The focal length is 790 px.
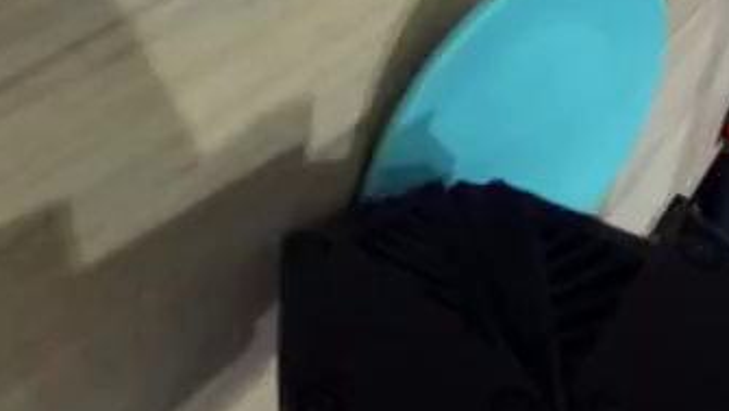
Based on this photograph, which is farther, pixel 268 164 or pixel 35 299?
pixel 268 164

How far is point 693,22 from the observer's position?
49.8 centimetres

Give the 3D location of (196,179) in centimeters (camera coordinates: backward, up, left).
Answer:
(-13.7, 0.5, 3.0)

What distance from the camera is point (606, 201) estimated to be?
18.88 inches

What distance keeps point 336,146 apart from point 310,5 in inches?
1.60

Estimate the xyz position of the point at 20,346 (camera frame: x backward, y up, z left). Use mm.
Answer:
(-116, -21, 52)

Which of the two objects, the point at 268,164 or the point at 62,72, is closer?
the point at 62,72

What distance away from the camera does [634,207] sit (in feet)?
1.912

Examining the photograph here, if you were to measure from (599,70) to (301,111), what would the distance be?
0.326 ft

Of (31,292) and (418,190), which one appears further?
(418,190)

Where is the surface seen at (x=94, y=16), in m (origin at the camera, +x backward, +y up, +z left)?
(-0.102, 0.026, 0.036)

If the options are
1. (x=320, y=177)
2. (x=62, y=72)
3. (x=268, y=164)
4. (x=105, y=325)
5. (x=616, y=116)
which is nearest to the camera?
(x=62, y=72)

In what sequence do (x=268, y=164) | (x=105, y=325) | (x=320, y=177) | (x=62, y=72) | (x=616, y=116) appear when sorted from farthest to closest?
(x=616, y=116) > (x=320, y=177) > (x=268, y=164) > (x=105, y=325) > (x=62, y=72)

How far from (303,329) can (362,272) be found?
0.021m

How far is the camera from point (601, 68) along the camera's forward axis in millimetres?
220

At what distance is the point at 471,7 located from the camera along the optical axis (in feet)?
0.618

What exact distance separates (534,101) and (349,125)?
0.059 metres

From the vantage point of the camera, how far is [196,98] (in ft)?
0.420

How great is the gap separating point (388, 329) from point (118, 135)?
0.186ft

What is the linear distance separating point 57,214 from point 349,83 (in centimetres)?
7.8

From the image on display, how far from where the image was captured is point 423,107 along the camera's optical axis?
193 millimetres

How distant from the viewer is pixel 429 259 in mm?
165

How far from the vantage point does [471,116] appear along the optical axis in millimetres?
200
